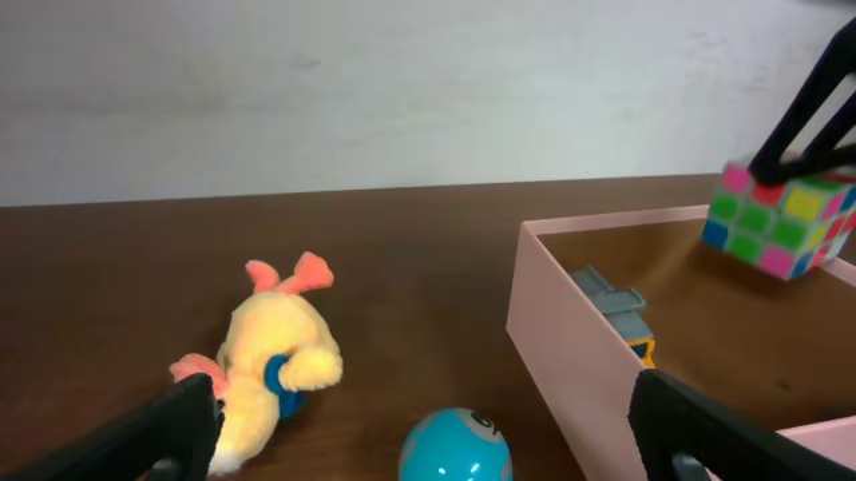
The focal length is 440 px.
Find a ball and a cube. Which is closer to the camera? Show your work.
Ball: at (455, 448), depth ≈ 20.7 cm
Cube: at (783, 217), depth ≈ 24.6 cm
Comparison: 20.7 < 24.6
Answer: ball
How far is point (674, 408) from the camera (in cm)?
8.0
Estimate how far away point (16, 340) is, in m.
0.348
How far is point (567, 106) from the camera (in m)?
0.619
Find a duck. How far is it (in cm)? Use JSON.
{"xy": [278, 360], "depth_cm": 26.6}
